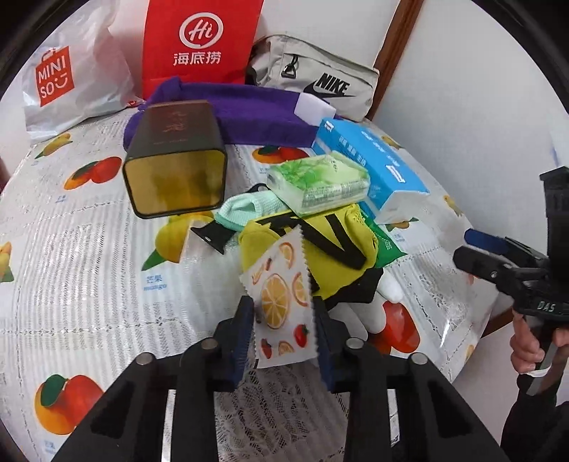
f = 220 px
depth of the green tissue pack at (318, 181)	14 cm
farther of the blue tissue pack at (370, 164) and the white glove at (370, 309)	the blue tissue pack
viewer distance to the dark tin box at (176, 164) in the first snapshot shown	13 cm
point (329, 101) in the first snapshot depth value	43 cm
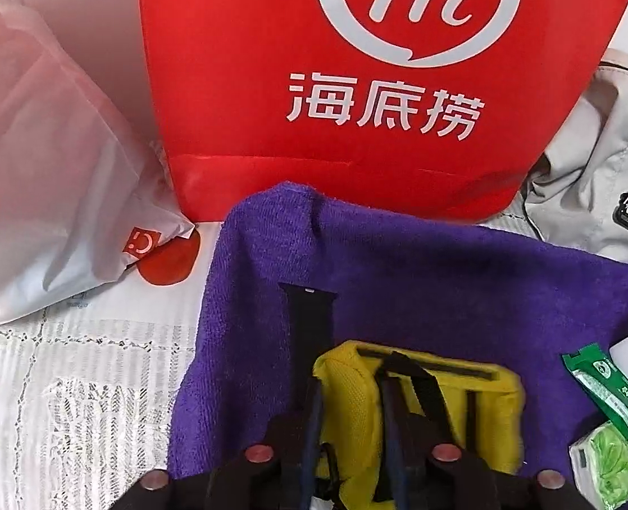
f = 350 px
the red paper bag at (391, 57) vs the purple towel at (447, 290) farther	the purple towel
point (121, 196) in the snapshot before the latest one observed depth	17 cm
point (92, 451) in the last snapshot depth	12 cm
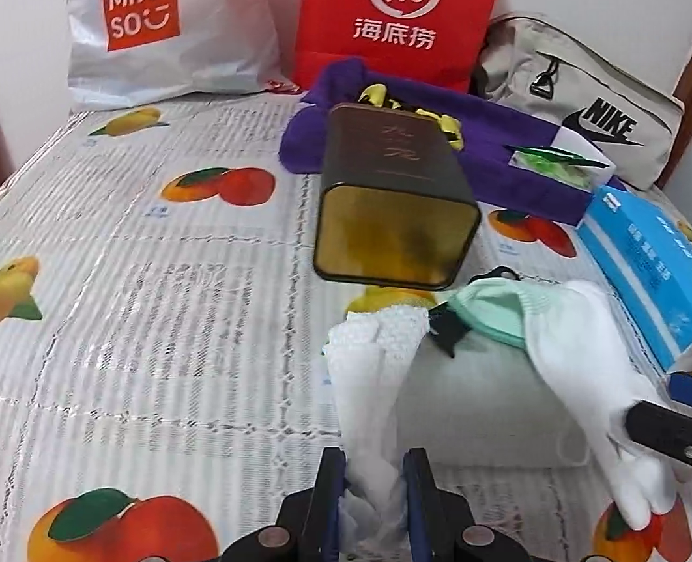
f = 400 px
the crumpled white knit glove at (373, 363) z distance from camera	14 cm
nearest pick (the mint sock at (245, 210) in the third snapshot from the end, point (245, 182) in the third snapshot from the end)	the mint sock at (245, 210) in the third snapshot from the end
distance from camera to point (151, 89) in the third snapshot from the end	30 cm
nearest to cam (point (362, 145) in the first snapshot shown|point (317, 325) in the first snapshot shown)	point (317, 325) in the first snapshot shown
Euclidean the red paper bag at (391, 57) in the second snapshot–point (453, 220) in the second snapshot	13 cm
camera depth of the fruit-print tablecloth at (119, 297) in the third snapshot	19 cm
